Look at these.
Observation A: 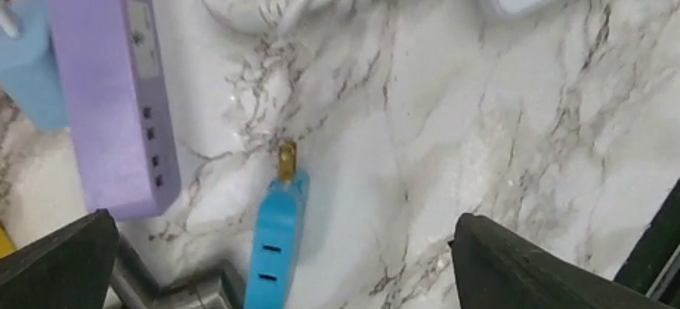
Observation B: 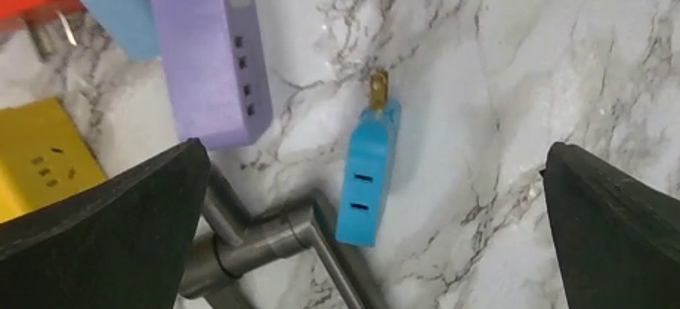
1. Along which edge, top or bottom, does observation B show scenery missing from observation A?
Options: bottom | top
bottom
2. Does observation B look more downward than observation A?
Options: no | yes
yes
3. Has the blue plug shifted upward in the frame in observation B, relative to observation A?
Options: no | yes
yes
